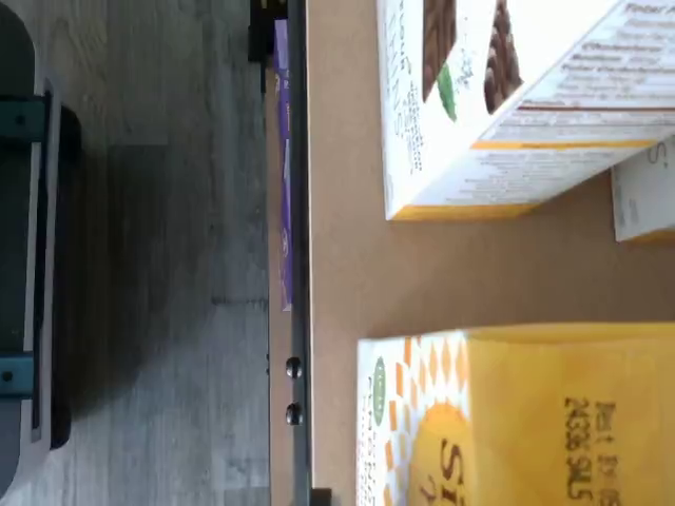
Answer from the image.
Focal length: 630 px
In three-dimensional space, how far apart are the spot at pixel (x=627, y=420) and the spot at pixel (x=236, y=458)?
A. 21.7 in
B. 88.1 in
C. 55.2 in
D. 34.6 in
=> D
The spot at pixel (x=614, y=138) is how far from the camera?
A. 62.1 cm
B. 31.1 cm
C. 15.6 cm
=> C
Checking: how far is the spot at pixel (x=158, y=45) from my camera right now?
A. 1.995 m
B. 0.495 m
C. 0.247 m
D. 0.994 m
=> D
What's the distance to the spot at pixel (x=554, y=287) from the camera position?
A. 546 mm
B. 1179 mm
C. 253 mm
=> C
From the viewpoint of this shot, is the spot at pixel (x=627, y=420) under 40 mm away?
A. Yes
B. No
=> B
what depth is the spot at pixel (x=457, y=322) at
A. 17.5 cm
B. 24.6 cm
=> B
